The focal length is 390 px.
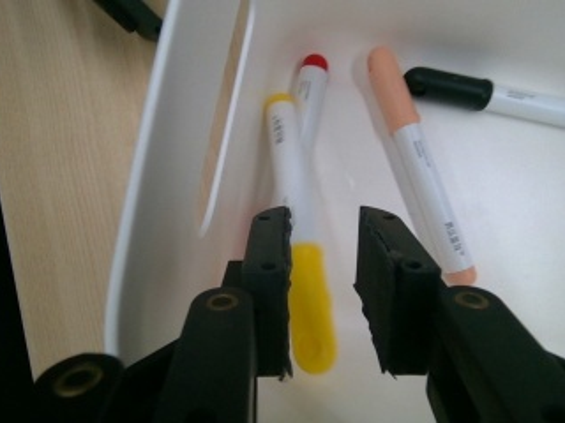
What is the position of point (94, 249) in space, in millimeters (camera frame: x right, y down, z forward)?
(-101, 21, 209)

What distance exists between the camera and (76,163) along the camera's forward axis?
0.21 meters

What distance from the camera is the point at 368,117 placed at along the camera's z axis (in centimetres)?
21.6

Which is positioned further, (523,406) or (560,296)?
(560,296)

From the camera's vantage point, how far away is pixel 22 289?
0.675 feet

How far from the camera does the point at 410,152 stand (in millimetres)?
204

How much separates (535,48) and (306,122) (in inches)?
4.88

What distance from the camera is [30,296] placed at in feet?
0.67

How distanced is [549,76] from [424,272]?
7.92 inches

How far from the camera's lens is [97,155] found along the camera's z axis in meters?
0.21

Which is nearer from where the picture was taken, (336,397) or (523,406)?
(523,406)

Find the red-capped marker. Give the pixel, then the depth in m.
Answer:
[311,83], 0.205 m

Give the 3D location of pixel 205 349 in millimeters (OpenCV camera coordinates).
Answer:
(-12, 21, 59)

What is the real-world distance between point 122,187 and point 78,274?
0.05 m

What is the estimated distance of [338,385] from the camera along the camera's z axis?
204 millimetres

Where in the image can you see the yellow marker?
(297, 265)

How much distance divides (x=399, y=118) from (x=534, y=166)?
87mm

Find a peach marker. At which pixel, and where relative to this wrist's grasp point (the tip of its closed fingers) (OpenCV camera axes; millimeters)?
(417, 147), offset (61, -41, 91)

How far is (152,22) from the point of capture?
20.1cm
